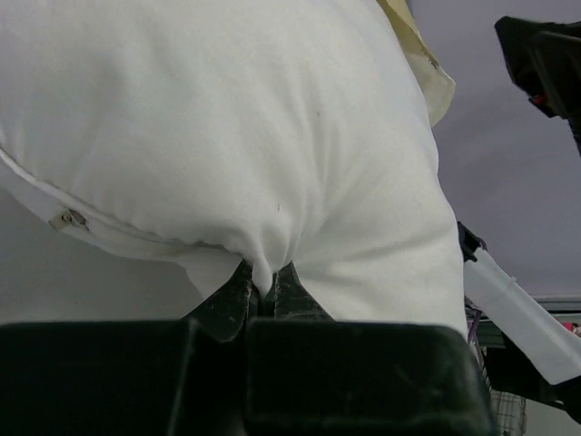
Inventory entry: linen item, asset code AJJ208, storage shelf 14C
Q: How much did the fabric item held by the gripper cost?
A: I can't tell its price from the photo.
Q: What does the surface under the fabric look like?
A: A plain, pale grey surface
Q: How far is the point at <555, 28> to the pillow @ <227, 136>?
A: 39.6 cm
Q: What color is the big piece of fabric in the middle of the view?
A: It is white.
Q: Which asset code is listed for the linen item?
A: The asset code listed is AJJ208.
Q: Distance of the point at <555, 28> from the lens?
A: 35.4 cm
